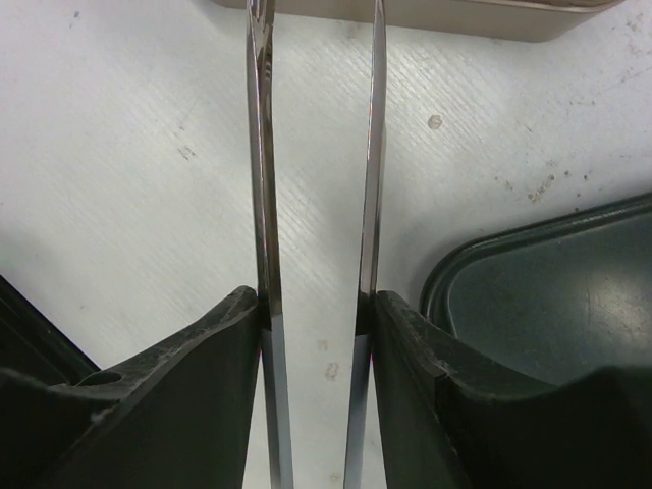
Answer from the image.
The surface at <556, 124> lies at roughly 208 millimetres from the camera.
The z-distance from the camera to the surface at <139, 63> is 223 millimetres.
From the surface at <556, 124> to the surface at <137, 313> it is 246 millimetres.
Between the surface at <255, 313> and the surface at <137, 313>, the greater distance from the camera belongs to the surface at <137, 313>.
The surface at <252, 370> lies at roughly 123 millimetres from the camera.
As far as I can tell, the surface at <124, 314> is 260 millimetres from the camera.
